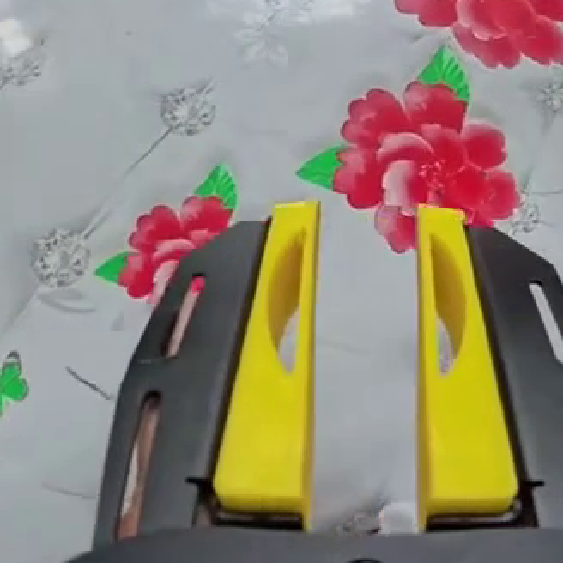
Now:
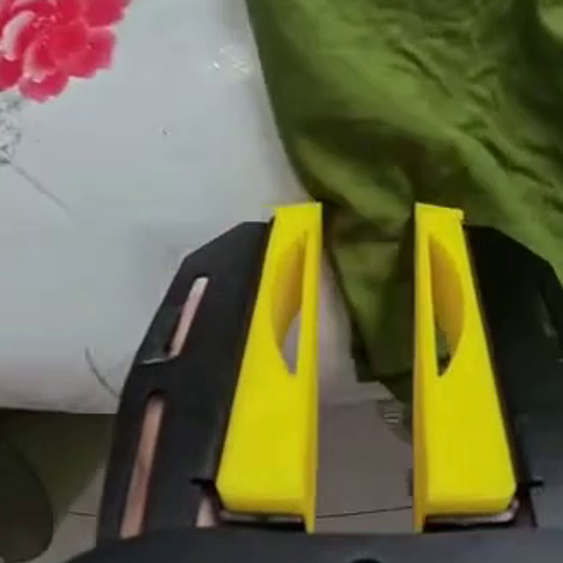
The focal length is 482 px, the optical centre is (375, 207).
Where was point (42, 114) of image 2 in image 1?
out of view
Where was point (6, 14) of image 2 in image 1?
out of view
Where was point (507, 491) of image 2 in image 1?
on the gripper
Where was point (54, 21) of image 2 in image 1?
out of view
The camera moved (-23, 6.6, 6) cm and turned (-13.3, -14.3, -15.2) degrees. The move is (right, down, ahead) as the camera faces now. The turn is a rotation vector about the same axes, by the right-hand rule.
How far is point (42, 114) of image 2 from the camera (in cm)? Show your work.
In image 1: out of view, so can't triangulate
Depth ≈ 18.2 cm
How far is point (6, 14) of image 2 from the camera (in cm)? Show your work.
In image 1: out of view, so can't triangulate
Depth ≈ 18.4 cm
